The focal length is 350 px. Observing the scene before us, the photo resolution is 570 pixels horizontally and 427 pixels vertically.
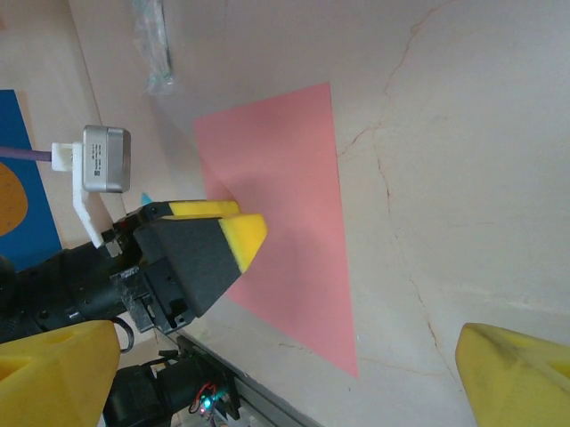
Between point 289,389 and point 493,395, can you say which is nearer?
point 493,395

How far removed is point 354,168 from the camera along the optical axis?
0.640 ft

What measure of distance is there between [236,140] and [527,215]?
0.712 ft

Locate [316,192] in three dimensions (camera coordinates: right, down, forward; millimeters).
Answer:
(21, -14, 226)

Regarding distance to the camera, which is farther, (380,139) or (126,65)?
(126,65)

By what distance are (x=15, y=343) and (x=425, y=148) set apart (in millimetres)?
159

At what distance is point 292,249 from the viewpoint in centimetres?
26.6

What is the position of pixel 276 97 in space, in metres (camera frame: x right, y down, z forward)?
(-0.005, -0.078, 0.235)

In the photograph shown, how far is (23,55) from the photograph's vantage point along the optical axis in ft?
2.219

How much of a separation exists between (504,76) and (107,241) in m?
0.222

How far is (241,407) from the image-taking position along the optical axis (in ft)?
1.482

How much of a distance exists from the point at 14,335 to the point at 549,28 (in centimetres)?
30.2

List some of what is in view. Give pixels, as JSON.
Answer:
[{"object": "small clear packet", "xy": [151, 44]}]

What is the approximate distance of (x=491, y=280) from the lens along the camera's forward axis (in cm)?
14.9

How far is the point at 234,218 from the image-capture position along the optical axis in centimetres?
20.8

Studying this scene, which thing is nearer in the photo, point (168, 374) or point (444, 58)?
point (444, 58)

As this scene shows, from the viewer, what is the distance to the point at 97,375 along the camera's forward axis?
0.085 m

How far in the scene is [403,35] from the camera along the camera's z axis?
0.502ft
